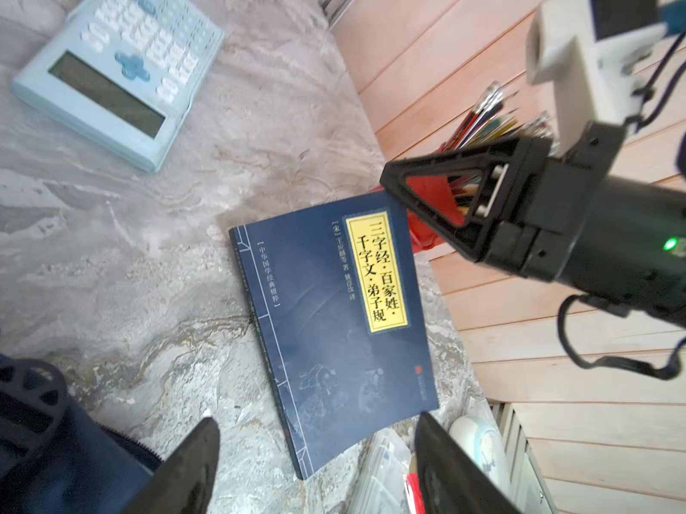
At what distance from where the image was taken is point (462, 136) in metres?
0.28

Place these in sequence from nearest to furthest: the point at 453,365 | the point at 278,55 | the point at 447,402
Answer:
1. the point at 278,55
2. the point at 447,402
3. the point at 453,365

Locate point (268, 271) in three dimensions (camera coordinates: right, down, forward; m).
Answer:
(-0.057, 0.011, 0.211)

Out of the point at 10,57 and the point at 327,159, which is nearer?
the point at 10,57

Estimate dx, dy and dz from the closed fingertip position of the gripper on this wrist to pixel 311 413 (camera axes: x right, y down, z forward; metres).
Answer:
(-0.015, 0.060, 0.126)

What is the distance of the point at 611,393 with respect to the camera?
0.47 metres

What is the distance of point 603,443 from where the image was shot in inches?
19.37

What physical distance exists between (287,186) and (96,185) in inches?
6.25

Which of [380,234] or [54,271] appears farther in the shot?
[380,234]

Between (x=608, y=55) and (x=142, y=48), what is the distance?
0.28 m

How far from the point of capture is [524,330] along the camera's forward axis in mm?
508

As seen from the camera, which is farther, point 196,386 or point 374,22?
point 374,22

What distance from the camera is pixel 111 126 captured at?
0.561ft

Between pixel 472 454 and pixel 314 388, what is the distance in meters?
0.24

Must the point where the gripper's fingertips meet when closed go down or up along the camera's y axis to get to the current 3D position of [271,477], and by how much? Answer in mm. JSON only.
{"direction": "down", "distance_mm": 96}

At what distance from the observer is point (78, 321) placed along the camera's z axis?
5.71 inches

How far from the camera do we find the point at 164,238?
0.19m

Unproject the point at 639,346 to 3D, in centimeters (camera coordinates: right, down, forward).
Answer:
(40.5, 11.5, 43.5)

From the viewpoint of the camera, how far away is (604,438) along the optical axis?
0.49m

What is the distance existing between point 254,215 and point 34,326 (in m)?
0.16

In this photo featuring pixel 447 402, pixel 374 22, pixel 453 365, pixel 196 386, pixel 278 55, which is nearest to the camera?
pixel 196 386

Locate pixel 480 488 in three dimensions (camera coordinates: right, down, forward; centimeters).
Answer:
(3.0, 4.7, 6.5)

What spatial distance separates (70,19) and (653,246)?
0.34m

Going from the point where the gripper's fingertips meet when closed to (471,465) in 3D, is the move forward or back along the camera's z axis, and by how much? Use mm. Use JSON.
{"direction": "back", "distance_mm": 21}

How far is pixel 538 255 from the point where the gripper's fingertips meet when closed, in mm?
119

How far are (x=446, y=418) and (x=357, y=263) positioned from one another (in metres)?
0.28

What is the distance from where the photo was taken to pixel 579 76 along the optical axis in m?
0.16
